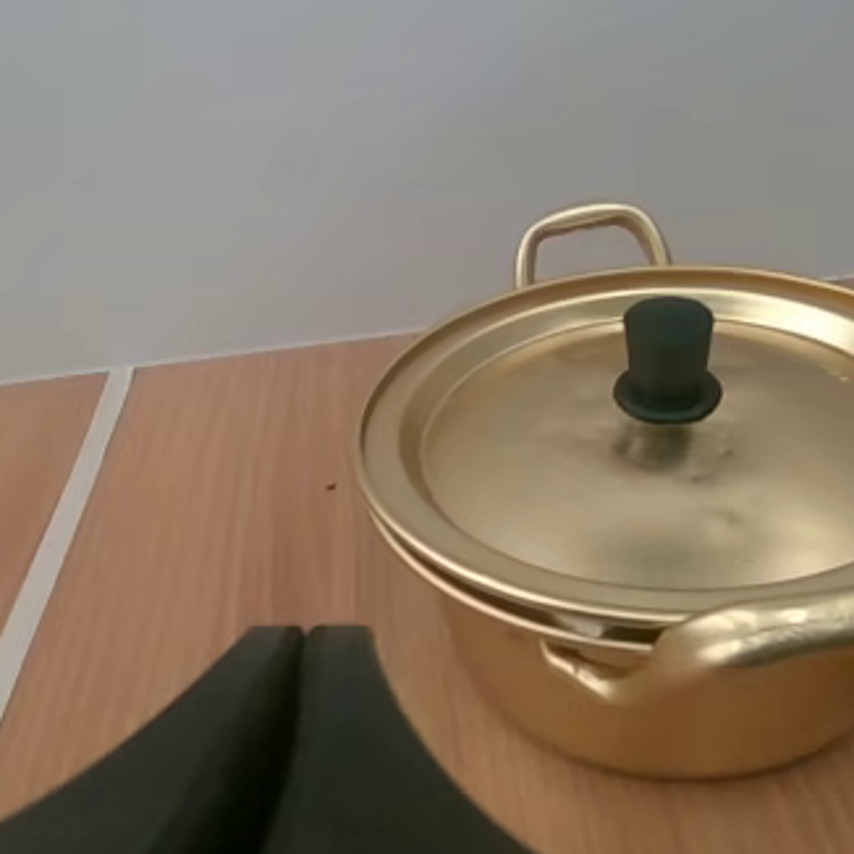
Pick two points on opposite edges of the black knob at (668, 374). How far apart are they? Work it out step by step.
Physical size ≈ 3.3 cm
Opposite edges: (668, 297), (668, 425)
Size in the image = 425 − 297 = 128 px
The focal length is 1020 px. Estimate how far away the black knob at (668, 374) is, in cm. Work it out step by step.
Depth = focal length × physical size ÷ size in the image = 1020 × 3.3 ÷ 128 = 26.3 cm
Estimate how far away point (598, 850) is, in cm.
24.7
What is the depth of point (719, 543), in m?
0.227
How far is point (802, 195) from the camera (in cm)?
45.6
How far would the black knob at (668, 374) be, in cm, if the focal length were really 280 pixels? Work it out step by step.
Depth = focal length × physical size ÷ size in the image = 280 × 3.3 ÷ 128 = 7.2 cm
